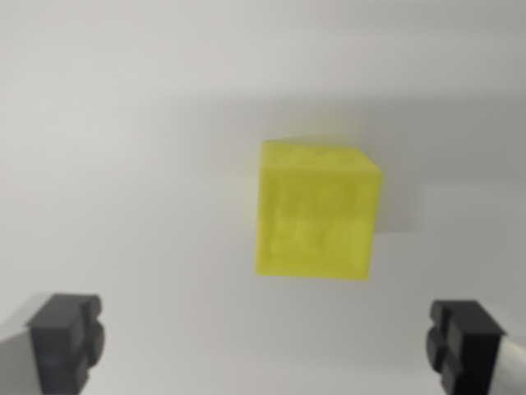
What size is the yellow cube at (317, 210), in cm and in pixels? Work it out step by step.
Actual size ≈ 5.4 cm
Endpoints: (258, 207), (375, 214)
Size in the image = √((375 - 258)² + (214 - 207)²) = 117 px
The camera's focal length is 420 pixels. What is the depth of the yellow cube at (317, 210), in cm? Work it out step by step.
Depth = focal length · actual size / size in the image = 420 · 5.4 / 117 = 19.4 cm
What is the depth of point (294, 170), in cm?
18.6
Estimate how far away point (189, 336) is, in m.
0.265
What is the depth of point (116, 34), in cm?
21.6
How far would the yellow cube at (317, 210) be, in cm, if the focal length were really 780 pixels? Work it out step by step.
Depth = focal length · actual size / size in the image = 780 · 5.4 / 117 = 36.0 cm
